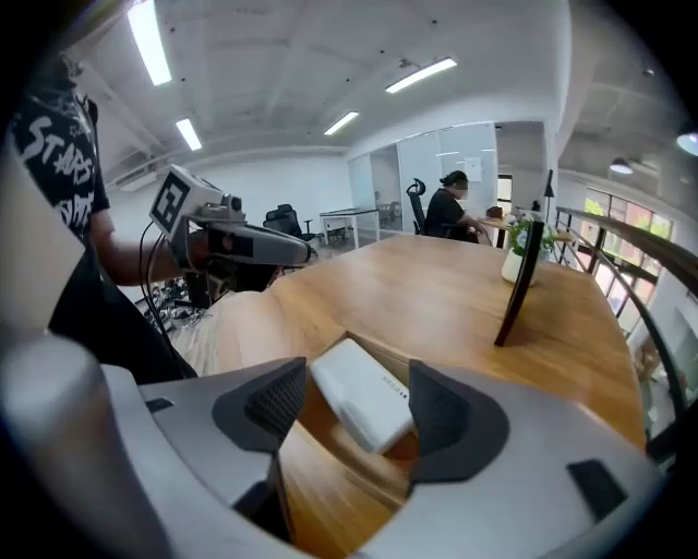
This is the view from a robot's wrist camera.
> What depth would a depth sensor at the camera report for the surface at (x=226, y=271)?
Roughly 5.9 inches from the viewpoint.
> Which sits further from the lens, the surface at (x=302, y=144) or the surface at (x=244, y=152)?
The surface at (x=302, y=144), by depth.
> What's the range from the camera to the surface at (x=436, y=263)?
22.8 inches, roughly.
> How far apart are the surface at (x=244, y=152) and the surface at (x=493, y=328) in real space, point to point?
Around 216.4 inches.
